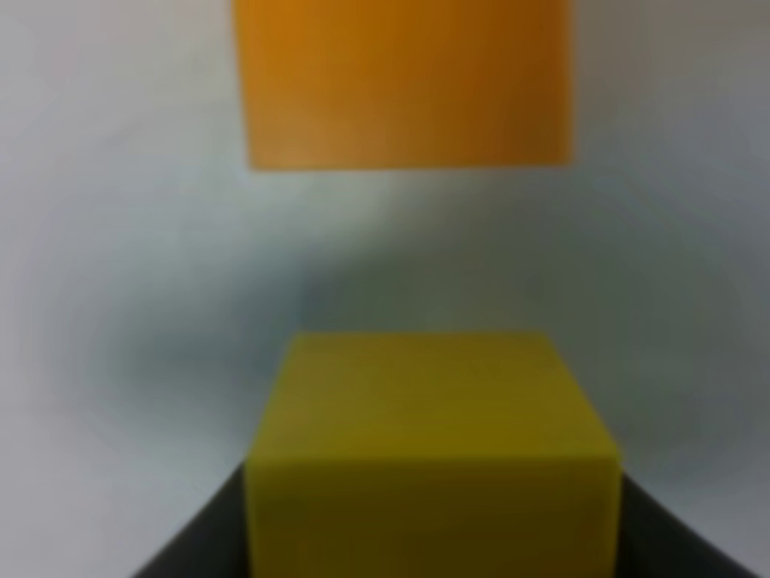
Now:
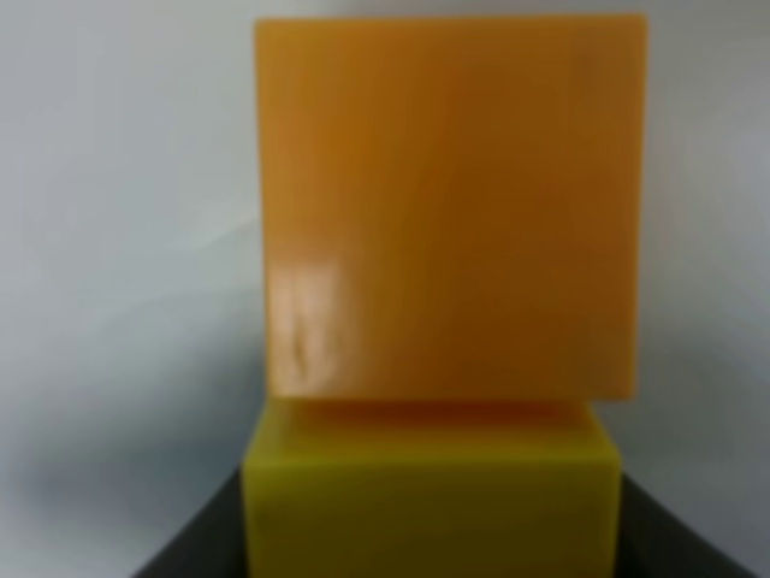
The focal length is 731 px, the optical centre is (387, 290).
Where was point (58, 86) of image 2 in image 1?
out of view
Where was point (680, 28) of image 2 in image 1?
out of view
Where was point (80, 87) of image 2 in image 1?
out of view
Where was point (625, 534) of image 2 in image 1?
on the gripper
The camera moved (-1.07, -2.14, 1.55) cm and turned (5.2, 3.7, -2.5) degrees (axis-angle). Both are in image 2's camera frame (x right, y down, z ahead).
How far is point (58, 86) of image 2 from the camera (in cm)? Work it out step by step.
In image 1: out of view, so can't triangulate
Estimated depth ≈ 13.0 cm
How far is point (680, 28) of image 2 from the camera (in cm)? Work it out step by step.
In image 1: out of view, so can't triangulate
Estimated depth ≈ 12.3 cm
